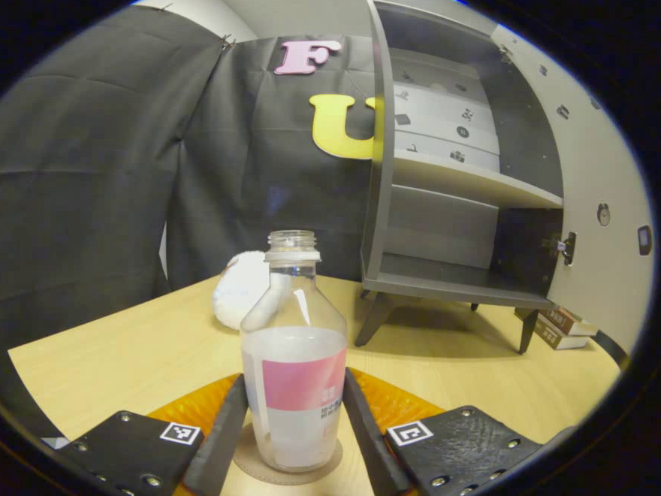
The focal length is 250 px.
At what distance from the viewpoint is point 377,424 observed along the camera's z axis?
0.249ft

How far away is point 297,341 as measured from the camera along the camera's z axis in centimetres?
10.3

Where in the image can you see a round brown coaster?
(286, 478)

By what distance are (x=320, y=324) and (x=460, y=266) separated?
1.757 feet

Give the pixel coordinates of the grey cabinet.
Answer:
(454, 209)

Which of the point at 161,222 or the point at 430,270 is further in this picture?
the point at 161,222

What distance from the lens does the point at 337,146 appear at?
0.75 m

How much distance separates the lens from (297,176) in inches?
30.77

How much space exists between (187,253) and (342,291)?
657 millimetres

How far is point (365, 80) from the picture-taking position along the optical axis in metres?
0.75

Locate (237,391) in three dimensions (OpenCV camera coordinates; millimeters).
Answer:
(-48, 90, 102)

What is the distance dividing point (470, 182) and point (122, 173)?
970mm

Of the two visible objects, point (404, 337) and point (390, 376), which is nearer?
point (390, 376)

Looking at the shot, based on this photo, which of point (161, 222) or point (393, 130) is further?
point (161, 222)

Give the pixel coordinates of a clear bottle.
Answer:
(295,358)

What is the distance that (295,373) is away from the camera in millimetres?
97

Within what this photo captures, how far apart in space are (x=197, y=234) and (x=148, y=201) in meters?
0.25

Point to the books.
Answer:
(553,331)

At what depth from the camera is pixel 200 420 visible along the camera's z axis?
0.229ft

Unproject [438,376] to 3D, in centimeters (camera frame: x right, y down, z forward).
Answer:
(17.4, 21.6, 29.2)

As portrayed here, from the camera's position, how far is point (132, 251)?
0.63 meters
